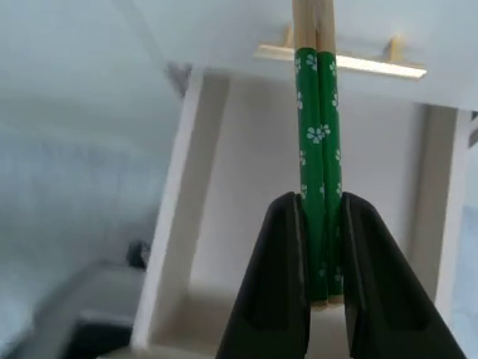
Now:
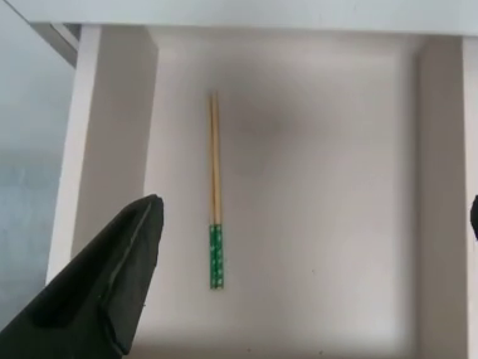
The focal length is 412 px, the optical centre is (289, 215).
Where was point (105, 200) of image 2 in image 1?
[187, 192]
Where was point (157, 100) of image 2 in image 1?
[226, 116]
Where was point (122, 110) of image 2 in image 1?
[205, 124]
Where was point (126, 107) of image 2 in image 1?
[207, 122]
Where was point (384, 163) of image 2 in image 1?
[396, 187]
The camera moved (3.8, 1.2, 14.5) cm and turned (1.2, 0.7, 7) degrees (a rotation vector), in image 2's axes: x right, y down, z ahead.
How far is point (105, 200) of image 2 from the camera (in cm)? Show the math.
Same point in image 1: (187, 192)
Lens distortion: small
Without the rotation = (187, 192) rotated by (-1.2, -0.7, -7) degrees = (180, 214)
Disparity in x = 180 - 105 = 75 px
Pixels from centre = 180 - 289 = -109 px
Depth = (focal length · move right - pixels from centre · move ahead) / disparity = (412 · 3.8 - (-109) · 14.5) / 75 = (1565.6 - (-1580.5)) / 75 = 3146.1 / 75 = 41.9 cm
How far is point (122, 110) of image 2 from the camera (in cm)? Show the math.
Same point in image 1: (205, 124)
Lens distortion: small
Without the rotation = (205, 124) rotated by (-1.2, -0.7, -7) degrees = (190, 144)
Disparity in x = 190 - 122 = 68 px
Pixels from centre = 190 - 289 = -99 px
Depth = (focal length · move right - pixels from centre · move ahead) / disparity = (412 · 3.8 - (-99) · 14.5) / 68 = (1565.6 - (-1435.5)) / 68 = 3001.1 / 68 = 44.1 cm
